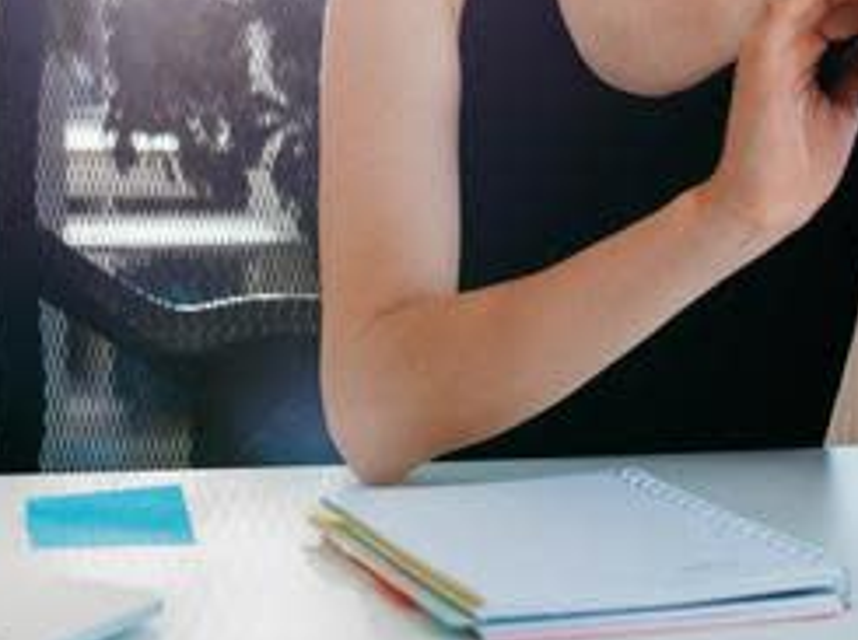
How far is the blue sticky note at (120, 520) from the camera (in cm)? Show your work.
Opposite edges: (24, 523), (191, 513)
True span ≈ 8.3 cm
Span in pixels = √((191 - 24)² + (523 - 513)²) = 167 px
Focal length ≈ 2050 px
Depth = focal length · true span / span in pixels = 2050 · 8.3 / 167 = 101.9 cm
